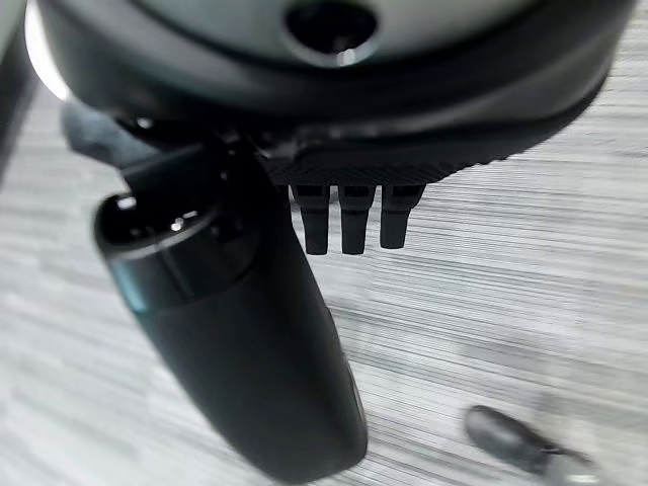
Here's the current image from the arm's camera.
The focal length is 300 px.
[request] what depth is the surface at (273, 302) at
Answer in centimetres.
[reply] approximately 6.1 centimetres
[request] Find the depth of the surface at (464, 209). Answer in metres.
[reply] approximately 0.602 metres
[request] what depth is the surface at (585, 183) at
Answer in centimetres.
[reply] approximately 55.3 centimetres
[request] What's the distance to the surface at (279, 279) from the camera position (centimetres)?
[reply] approximately 6.2 centimetres
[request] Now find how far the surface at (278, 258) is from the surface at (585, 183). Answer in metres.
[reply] approximately 0.702 metres
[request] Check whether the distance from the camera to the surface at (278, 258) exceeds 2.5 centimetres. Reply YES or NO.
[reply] YES
